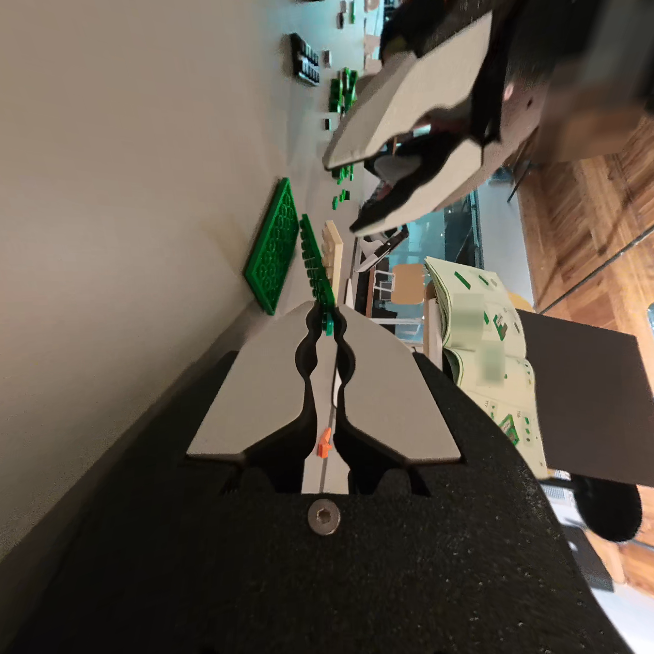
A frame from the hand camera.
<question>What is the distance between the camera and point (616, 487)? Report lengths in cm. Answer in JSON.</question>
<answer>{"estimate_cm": 123.0}</answer>
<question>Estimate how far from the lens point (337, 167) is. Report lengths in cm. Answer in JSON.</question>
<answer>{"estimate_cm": 14.0}</answer>
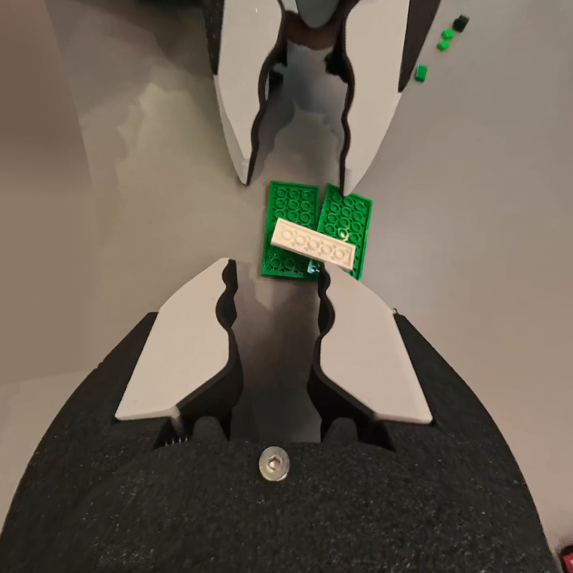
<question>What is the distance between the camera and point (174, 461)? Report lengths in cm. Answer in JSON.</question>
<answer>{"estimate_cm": 4.9}</answer>
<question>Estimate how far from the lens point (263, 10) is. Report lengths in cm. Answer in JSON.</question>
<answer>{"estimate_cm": 11.4}</answer>
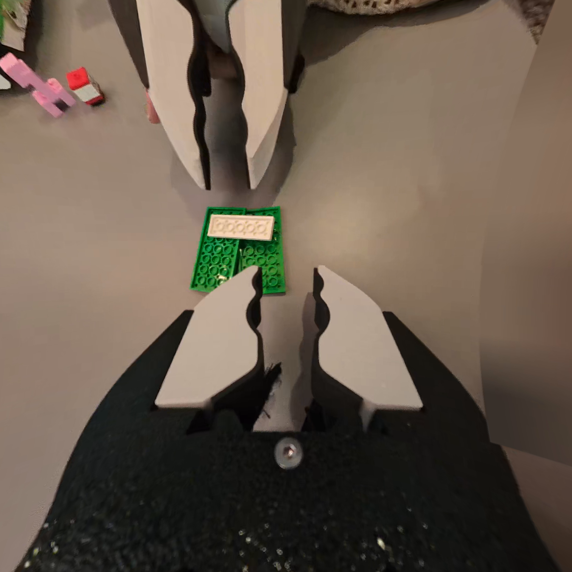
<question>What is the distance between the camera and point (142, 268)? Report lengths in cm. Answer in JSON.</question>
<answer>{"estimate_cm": 18.4}</answer>
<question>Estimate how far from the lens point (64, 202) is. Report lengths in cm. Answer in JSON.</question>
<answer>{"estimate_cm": 20.1}</answer>
